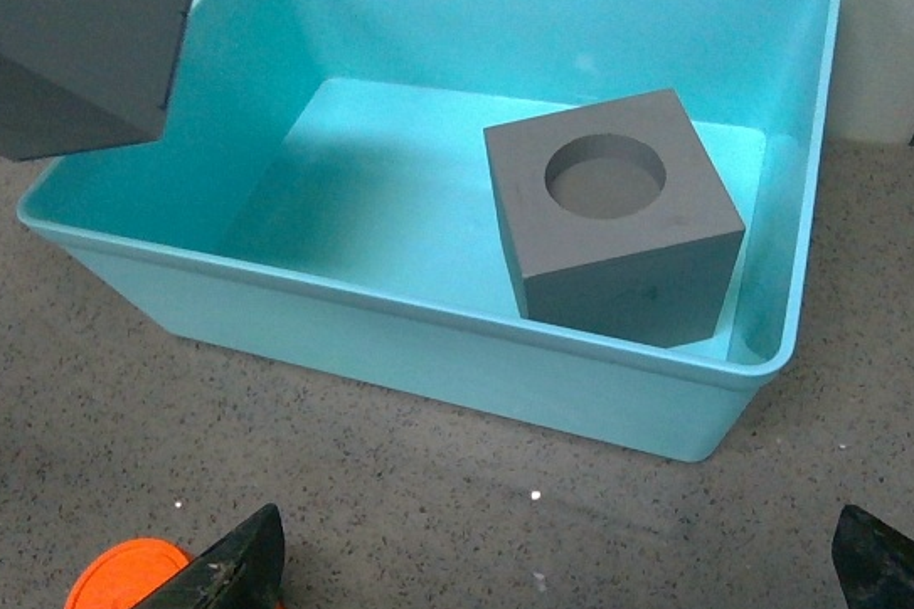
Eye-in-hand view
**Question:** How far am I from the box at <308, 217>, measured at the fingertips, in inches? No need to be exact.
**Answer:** Around 14 inches.

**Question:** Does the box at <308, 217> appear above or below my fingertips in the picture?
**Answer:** Above.

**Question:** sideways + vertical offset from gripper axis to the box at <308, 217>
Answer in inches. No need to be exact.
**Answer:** 5 inches to the left / 2 inches down.

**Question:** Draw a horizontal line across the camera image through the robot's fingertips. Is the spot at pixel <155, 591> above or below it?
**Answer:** Below.

